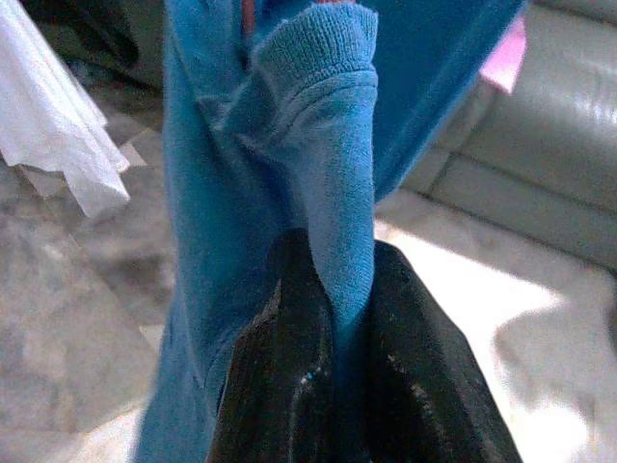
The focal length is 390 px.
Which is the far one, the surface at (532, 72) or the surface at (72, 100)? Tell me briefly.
The surface at (532, 72) is farther.
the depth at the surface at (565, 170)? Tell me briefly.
Its depth is about 79.4 centimeters.
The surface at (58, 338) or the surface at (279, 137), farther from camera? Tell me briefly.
The surface at (58, 338) is farther.
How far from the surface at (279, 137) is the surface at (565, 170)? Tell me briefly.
I get 89.1 centimeters.
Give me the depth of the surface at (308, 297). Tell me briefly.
The surface at (308, 297) sits about 6.3 centimeters away.
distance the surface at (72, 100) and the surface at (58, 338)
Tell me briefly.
42.9 centimeters
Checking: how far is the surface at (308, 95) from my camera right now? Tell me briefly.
That's 7.1 centimeters.
